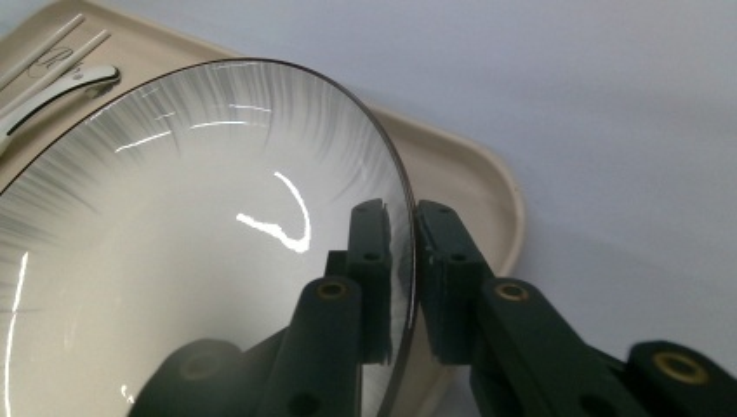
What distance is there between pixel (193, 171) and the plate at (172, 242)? 3.4 cm
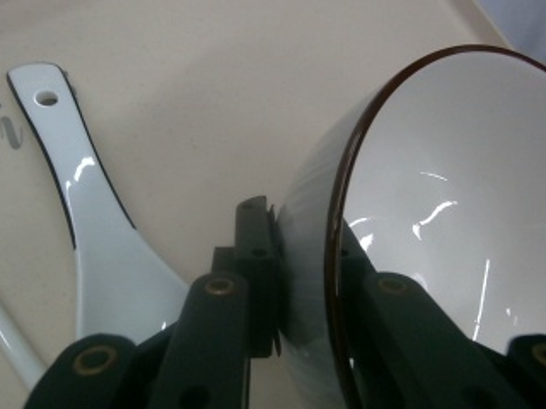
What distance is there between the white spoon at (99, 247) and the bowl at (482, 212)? 15.9 cm
